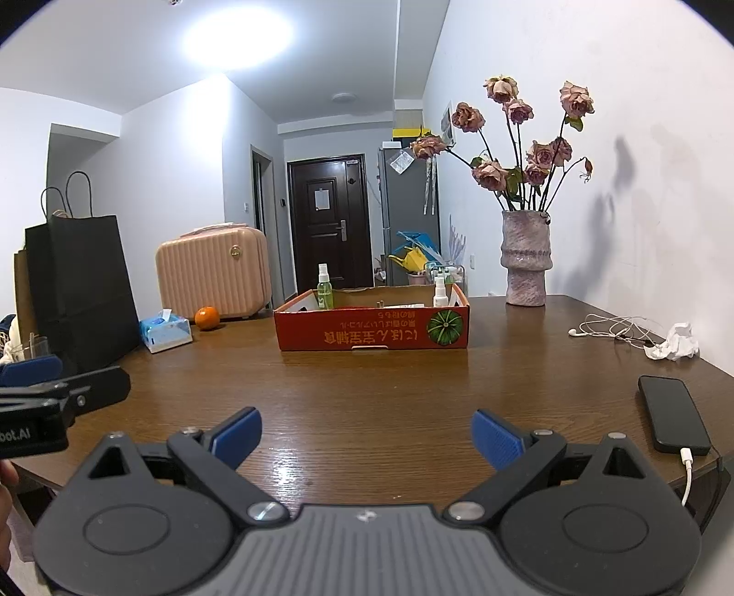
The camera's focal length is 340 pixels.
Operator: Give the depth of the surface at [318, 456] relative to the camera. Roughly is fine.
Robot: Roughly 30 centimeters.
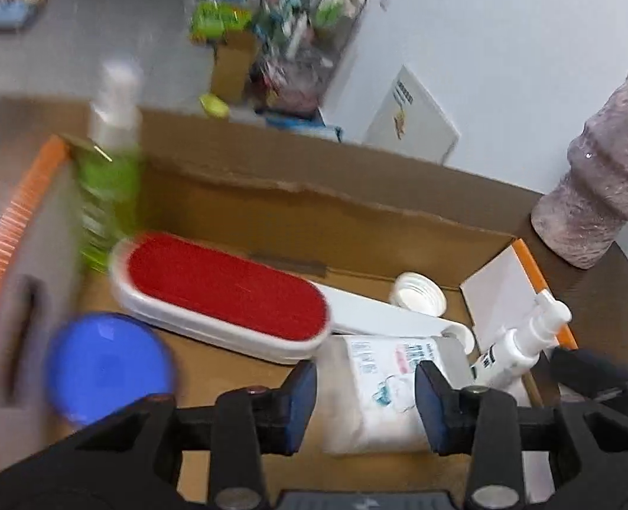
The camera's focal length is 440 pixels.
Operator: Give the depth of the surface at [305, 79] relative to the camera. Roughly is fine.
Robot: Roughly 187 centimeters.
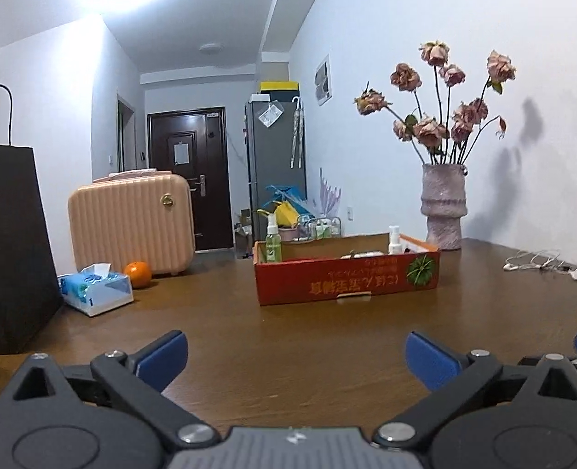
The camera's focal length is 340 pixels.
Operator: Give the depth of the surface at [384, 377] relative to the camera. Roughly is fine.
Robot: Roughly 32 centimeters.
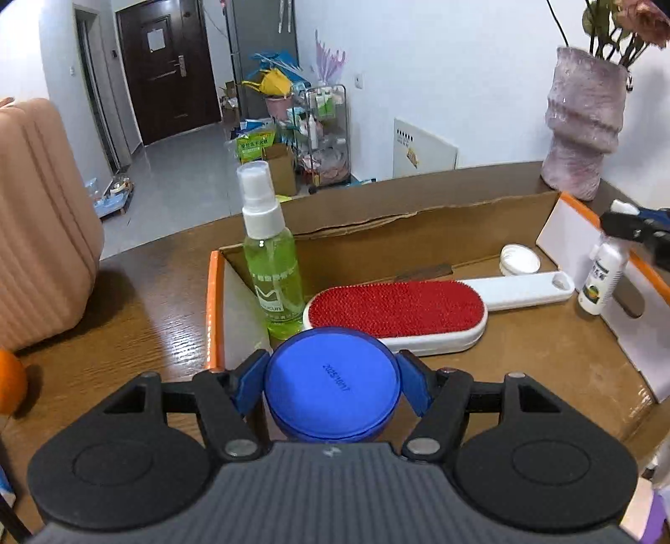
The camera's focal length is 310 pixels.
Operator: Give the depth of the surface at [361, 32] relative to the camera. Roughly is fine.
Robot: Roughly 121 centimeters.
